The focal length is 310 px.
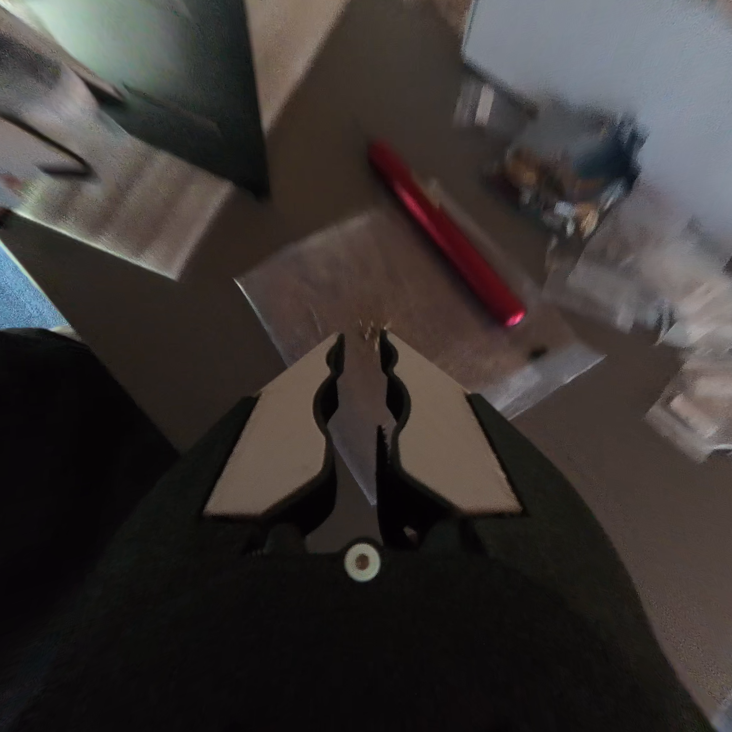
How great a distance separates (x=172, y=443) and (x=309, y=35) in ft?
1.131

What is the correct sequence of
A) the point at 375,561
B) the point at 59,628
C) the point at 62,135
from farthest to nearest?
1. the point at 59,628
2. the point at 62,135
3. the point at 375,561

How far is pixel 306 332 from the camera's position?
20.9cm

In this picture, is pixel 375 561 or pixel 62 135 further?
pixel 62 135

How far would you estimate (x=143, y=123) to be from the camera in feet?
0.717

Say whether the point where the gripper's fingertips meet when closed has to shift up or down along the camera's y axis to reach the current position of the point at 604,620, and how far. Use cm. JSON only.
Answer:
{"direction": "down", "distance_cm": 5.5}

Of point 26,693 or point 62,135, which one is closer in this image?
point 62,135

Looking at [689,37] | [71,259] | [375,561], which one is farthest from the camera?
[71,259]

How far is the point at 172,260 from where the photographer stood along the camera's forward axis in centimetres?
22.0

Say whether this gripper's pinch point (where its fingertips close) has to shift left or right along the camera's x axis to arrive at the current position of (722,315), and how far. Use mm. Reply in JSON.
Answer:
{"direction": "right", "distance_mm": 225}

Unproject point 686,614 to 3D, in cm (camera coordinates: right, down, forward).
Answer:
(18.0, 14.0, 17.3)

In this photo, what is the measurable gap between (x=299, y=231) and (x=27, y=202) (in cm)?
20.4

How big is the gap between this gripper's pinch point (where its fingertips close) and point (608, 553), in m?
0.117

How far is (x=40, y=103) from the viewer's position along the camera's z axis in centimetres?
11.5

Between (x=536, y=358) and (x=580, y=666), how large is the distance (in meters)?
0.188

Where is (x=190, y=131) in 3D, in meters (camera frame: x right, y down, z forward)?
(-0.119, -0.159, 0.208)

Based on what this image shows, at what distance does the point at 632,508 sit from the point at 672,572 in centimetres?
3.8

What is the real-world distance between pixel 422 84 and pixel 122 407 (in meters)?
0.347

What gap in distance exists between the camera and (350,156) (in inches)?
9.39

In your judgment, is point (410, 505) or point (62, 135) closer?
point (410, 505)

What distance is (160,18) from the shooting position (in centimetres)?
15.6

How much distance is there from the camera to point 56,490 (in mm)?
197

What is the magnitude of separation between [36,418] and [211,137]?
22.0cm

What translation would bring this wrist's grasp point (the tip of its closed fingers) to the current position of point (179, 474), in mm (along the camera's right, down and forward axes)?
(-42, 40, -82)

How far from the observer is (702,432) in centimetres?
18.9

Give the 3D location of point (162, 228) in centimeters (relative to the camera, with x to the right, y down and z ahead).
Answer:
(-14.9, -10.0, 22.4)

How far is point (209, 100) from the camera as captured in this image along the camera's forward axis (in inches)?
7.22
